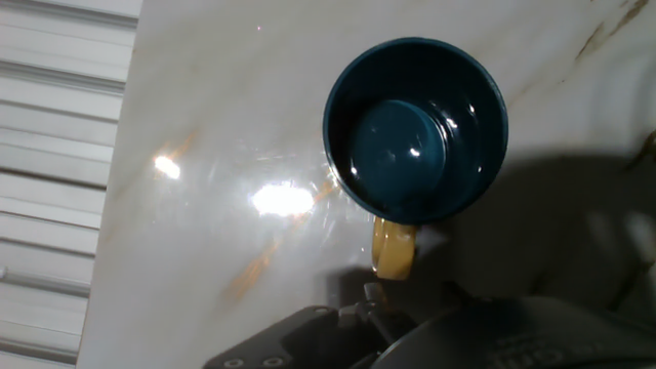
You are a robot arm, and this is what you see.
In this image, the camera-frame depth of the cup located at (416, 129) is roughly 306mm.
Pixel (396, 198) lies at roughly 304mm from the camera.
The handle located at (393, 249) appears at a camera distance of 221mm.
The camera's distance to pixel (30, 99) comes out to 312mm.
